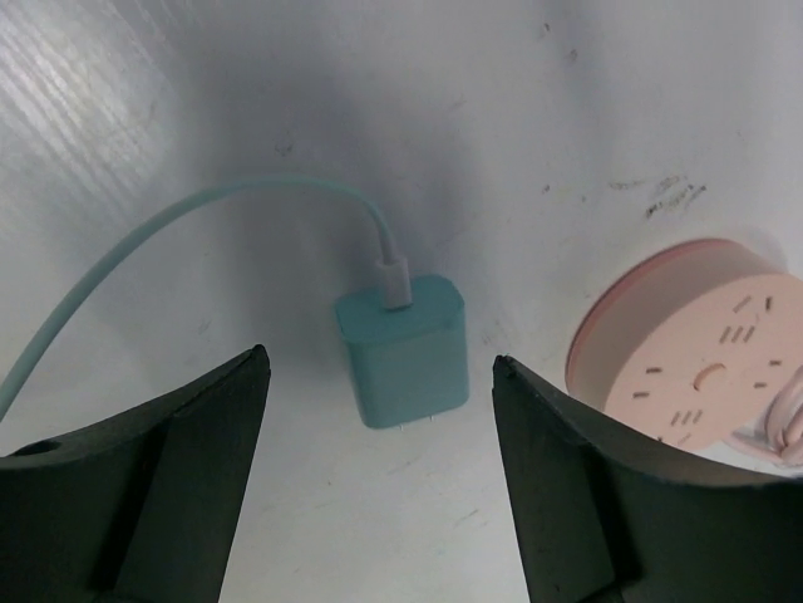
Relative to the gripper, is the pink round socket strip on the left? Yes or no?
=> no
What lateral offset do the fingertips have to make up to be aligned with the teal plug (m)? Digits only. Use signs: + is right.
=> 0.009
